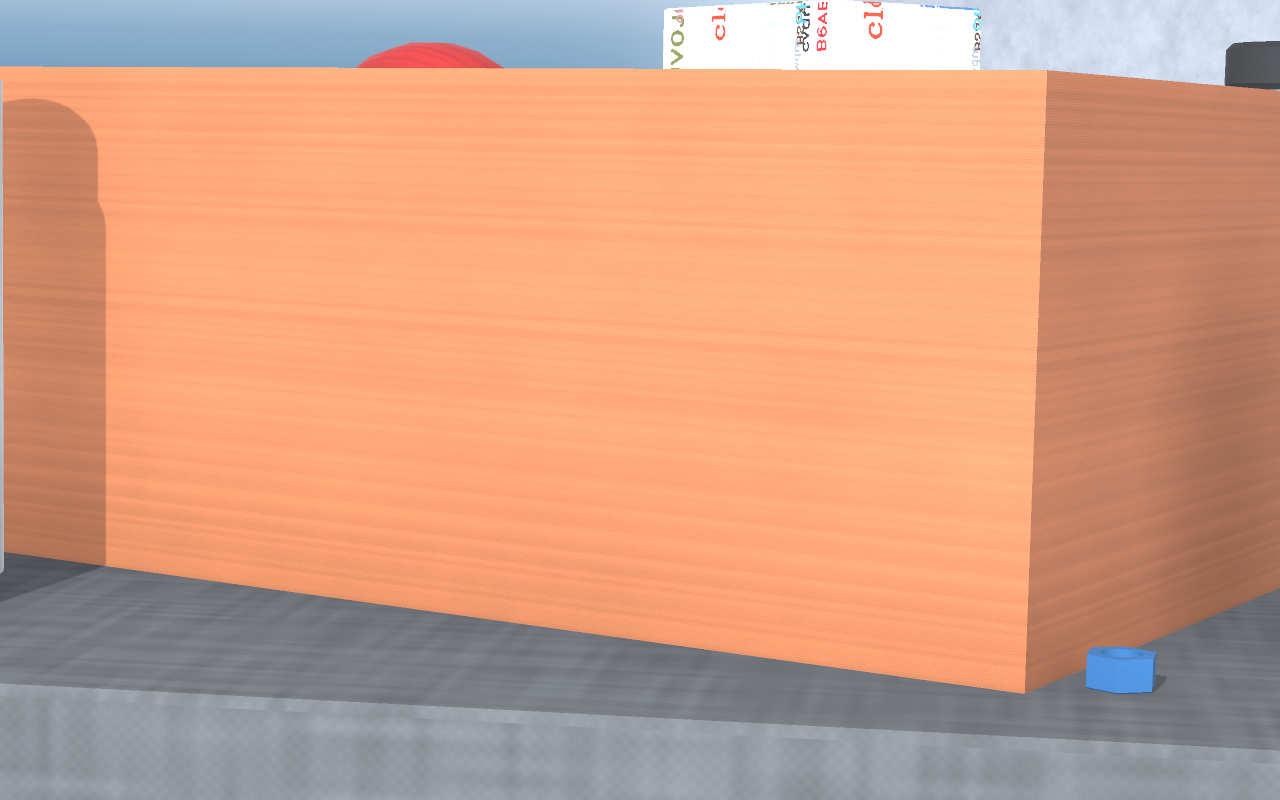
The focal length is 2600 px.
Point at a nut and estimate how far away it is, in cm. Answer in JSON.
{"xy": [1121, 670], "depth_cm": 50.5}
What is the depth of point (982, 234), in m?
0.502
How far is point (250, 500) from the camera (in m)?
0.605
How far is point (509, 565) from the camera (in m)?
0.567
